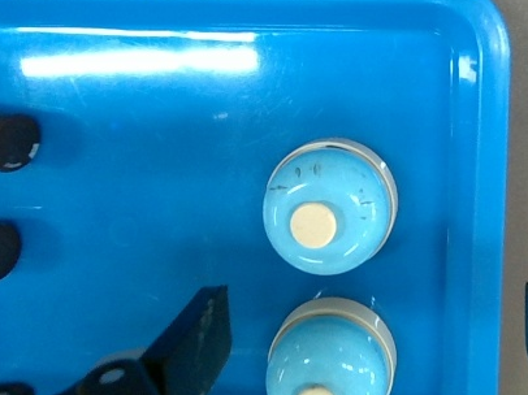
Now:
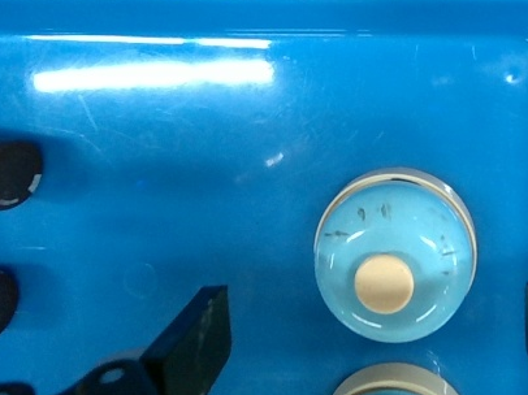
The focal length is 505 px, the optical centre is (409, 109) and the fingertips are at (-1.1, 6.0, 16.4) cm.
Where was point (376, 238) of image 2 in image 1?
[309, 190]
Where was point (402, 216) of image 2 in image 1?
[329, 173]
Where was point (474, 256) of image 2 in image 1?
[393, 209]
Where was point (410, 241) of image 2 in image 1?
[335, 193]
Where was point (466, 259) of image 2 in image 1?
[382, 209]
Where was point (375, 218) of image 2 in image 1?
[308, 175]
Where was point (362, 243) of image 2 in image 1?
[297, 195]
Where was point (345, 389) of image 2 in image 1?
[291, 316]
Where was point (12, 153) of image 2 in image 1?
[13, 125]
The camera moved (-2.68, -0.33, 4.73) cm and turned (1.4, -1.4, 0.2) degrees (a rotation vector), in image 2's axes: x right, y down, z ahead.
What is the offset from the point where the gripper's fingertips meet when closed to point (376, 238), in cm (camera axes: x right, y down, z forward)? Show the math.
In image 1: (309, 190)
Lens distortion: small
Corrected for the turn = (309, 190) rotated by (-1.4, 1.4, -0.2) degrees = (322, 203)
Disparity in x = 322 - 376 = -54 px
Pixels from centre = 322 - 409 = -87 px
Depth = (focal length · move right - pixels from centre · move ahead) / disparity = (505 · (-2.68) - (-87) · 4.73) / (-54) = (-1353.4 - (-411.51)) / (-54) = -941.89 / (-54) = 17.4 cm
Right of the camera = (x - centre x) · depth / focal length = (376 - 409) · 17.4 / 505 = -1.1 cm
Down from the camera = (y - centre y) · depth / focal length = (238 - 109) · 17.4 / 505 = 4.4 cm
Offset = (right, down, depth) - fingertips = (-1.1, 4.4, 17.4) - (-1.1, 6.0, 16.4) = (0.0, -1.6, 1.0) cm
Between the fingers? maybe
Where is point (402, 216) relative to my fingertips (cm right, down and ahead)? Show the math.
In image 1: (329, 173)
Lens distortion: small
Corrected for the turn = (329, 173) rotated by (-1.4, 1.4, -0.2) degrees = (342, 186)
Disparity in x = 342 - 402 = -60 px
Pixels from centre = 342 - 409 = -67 px
Depth = (focal length · move right - pixels from centre · move ahead) / disparity = (505 · (-2.68) - (-67) · 4.73) / (-60) = (-1353.4 - (-316.91)) / (-60) = -1036.49 / (-60) = 17.3 cm
Right of the camera = (x - centre x) · depth / focal length = (402 - 409) · 17.3 / 505 = -0.2 cm
Down from the camera = (y - centre y) · depth / focal length = (216 - 109) · 17.3 / 505 = 3.7 cm
Offset = (right, down, depth) - fingertips = (-0.2, 3.7, 17.3) - (-1.1, 6.0, 16.4) = (0.9, -2.3, 0.9) cm
Between the fingers? no
